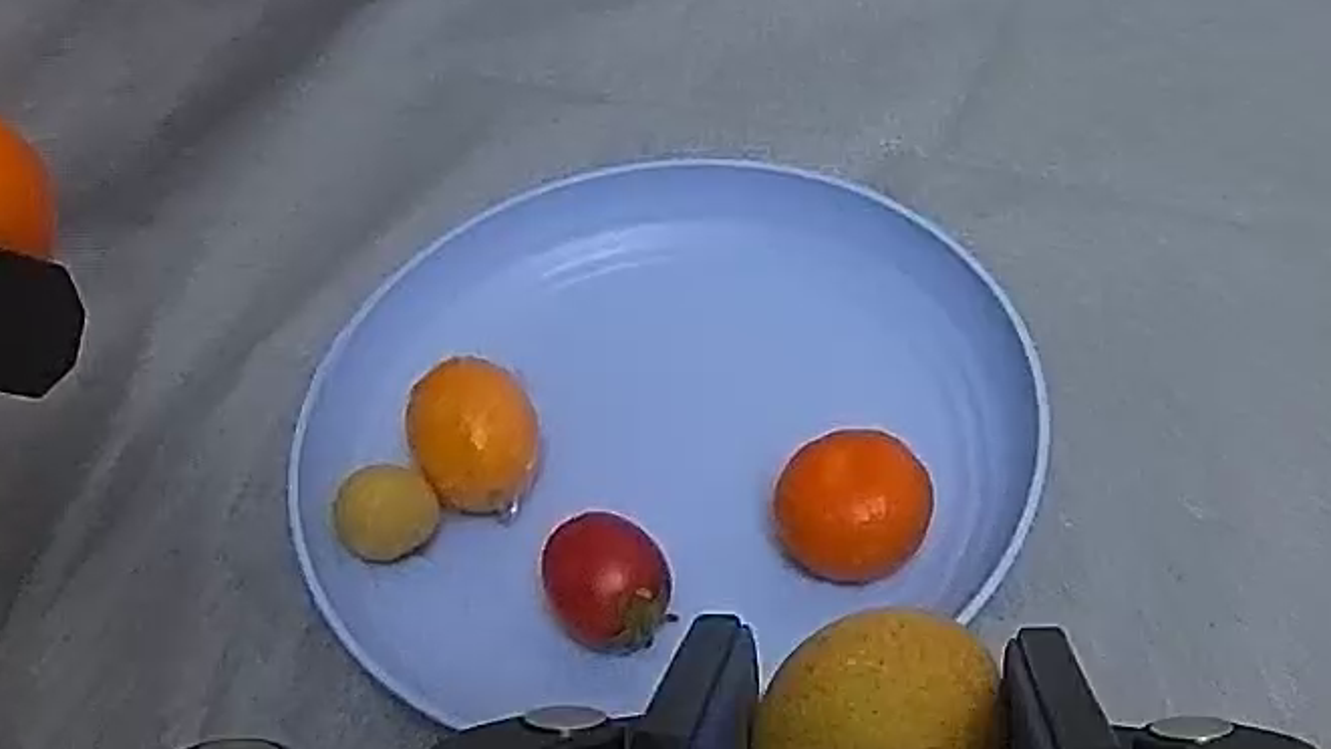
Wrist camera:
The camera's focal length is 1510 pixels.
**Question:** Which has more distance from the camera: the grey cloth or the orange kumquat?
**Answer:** Looks like the grey cloth.

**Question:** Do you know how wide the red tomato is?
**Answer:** Around 0.032 metres across.

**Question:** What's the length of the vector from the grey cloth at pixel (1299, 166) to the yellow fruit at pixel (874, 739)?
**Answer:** It comes to 0.372 metres.

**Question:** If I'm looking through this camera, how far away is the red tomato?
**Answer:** It's roughly 0.343 metres from the lens.

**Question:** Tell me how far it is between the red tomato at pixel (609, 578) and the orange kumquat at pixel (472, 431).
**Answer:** About 0.057 metres.

